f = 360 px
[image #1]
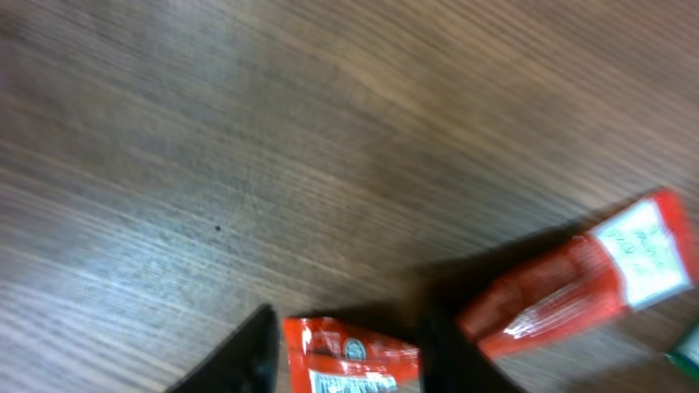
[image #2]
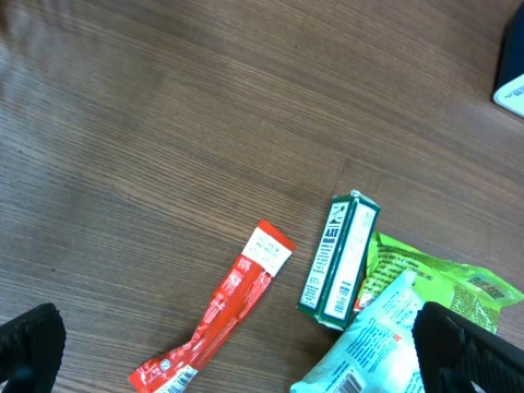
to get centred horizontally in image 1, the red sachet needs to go left.
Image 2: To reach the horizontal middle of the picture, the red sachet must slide right.
